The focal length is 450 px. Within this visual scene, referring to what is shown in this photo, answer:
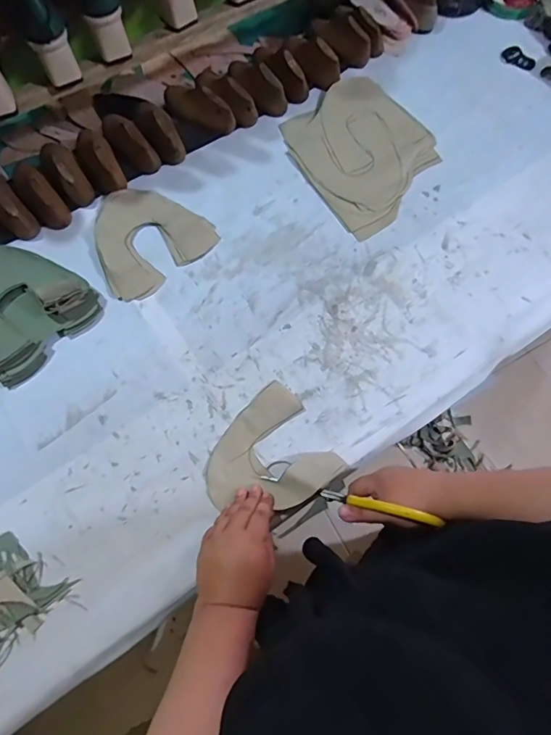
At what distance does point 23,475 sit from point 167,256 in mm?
361

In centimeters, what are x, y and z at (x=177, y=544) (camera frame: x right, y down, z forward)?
(-11.7, 21.3, 54.6)

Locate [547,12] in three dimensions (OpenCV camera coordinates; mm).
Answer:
(499, -650, 833)

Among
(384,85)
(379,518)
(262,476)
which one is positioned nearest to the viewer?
(379,518)

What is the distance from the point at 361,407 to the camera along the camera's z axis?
60.5 centimetres

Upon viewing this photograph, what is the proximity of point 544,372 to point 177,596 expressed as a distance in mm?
1335

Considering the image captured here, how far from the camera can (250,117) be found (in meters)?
0.762

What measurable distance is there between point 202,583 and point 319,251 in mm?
481

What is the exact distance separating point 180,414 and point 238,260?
0.248 meters

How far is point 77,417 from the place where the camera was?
60.7 cm

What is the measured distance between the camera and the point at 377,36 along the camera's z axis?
2.567 ft

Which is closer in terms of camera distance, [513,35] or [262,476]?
[262,476]

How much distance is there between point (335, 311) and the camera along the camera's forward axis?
25.85 inches

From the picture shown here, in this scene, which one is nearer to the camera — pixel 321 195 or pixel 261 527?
pixel 261 527

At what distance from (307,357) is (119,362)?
0.853 ft

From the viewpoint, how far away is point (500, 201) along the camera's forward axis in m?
0.703

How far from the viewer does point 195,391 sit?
0.617m

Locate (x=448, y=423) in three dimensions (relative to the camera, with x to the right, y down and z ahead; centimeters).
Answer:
(51.4, 16.7, 135.2)

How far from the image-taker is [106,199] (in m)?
0.727

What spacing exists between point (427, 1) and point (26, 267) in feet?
2.694

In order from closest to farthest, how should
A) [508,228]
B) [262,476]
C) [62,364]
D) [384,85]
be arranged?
[262,476] → [62,364] → [508,228] → [384,85]

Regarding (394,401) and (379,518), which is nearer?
(379,518)

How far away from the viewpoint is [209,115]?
75.2 cm
